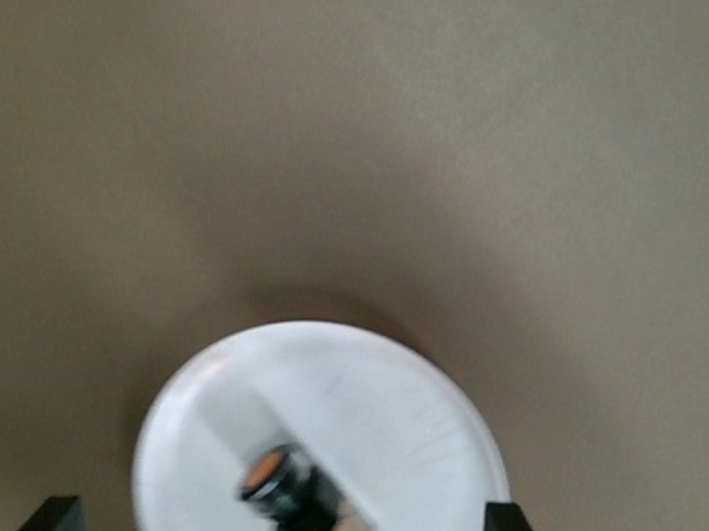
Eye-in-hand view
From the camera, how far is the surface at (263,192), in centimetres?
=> That's 33.4 cm.
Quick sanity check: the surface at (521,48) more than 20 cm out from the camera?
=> Yes.
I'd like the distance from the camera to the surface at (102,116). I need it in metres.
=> The depth is 0.339 m.
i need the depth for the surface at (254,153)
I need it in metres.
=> The surface at (254,153) sits about 0.332 m away.
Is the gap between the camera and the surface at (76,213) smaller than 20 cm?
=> No.
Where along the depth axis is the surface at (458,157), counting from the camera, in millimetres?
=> 319 mm, roughly.
